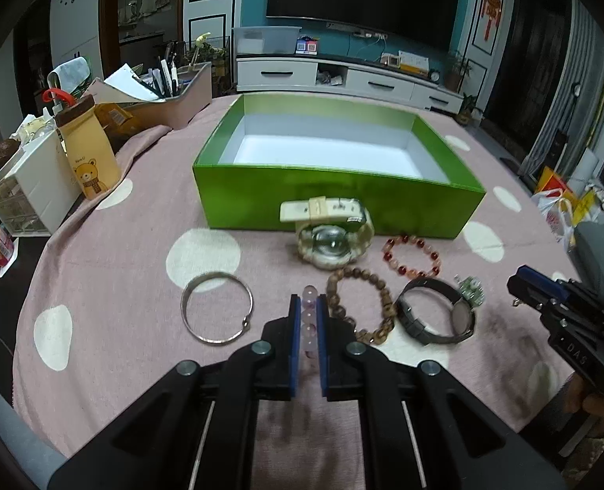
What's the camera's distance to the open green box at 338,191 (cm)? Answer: ~19.2 cm
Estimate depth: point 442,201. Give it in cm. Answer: ~19.8 cm
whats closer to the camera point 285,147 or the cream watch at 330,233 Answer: the cream watch at 330,233
